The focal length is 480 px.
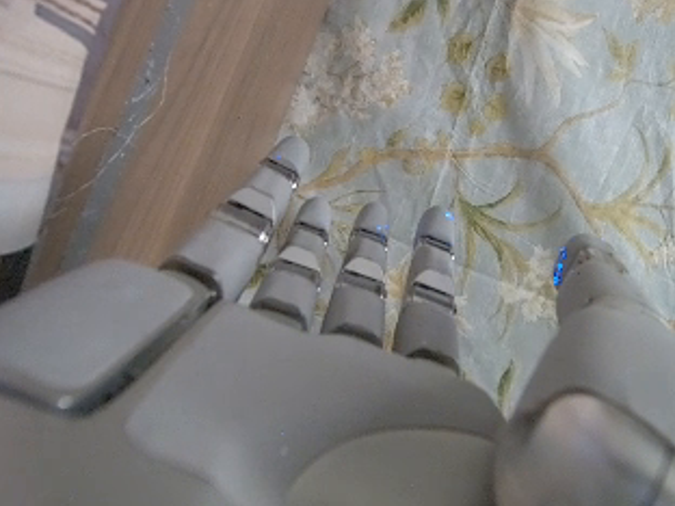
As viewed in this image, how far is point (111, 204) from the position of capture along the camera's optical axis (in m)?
0.242

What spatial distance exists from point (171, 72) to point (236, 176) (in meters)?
0.159

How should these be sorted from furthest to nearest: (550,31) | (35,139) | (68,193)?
1. (550,31)
2. (68,193)
3. (35,139)

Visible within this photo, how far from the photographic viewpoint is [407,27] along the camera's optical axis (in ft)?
1.599

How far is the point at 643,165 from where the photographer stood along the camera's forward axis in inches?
18.73

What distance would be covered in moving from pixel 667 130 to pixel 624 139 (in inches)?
2.07

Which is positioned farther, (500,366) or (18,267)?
(500,366)

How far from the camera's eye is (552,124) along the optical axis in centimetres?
47.0

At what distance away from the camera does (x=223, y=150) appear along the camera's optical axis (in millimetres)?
360

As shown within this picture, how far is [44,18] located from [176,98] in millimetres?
121

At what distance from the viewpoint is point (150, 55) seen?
0.738 ft

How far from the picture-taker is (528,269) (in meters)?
0.491

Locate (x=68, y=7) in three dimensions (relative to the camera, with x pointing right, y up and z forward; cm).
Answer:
(-7.9, 6.8, 15.1)

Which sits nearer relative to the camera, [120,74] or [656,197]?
[120,74]

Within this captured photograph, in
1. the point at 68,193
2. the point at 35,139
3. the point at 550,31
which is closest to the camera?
the point at 35,139

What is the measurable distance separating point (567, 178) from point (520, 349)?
0.572 ft

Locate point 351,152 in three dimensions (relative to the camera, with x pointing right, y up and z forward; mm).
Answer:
(17, 97, 496)

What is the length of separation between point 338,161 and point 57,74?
1.159 feet

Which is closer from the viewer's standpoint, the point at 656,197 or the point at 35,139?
the point at 35,139

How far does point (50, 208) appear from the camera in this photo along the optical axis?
19.6cm

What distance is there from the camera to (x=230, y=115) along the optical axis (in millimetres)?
346

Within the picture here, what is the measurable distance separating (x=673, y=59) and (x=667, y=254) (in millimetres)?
197

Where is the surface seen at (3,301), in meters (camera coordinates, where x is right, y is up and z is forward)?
(-0.108, -0.014, 0.174)
